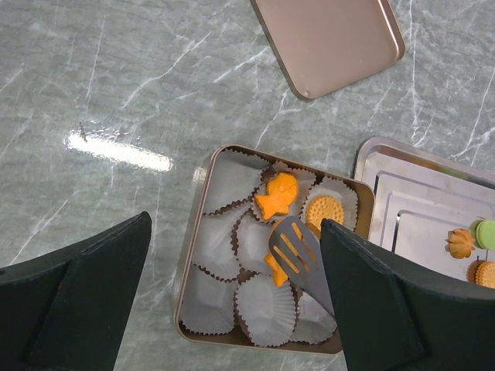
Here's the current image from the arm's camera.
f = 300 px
[request] Question for the scene: gripper goes 5 cm ahead in its facing direction — is the round orange cookie at pixel (326, 206) still beyond it? Answer yes or no.
[reply] yes
[request] Left/right offset of the orange figure-shaped cookie at pixel (282, 188) with respect to the end effector? Roughly is fine.
[reply] right by 4 cm
[request] left or right of the jaws: the round orange cookie at pixel (326, 206)
[reply] right
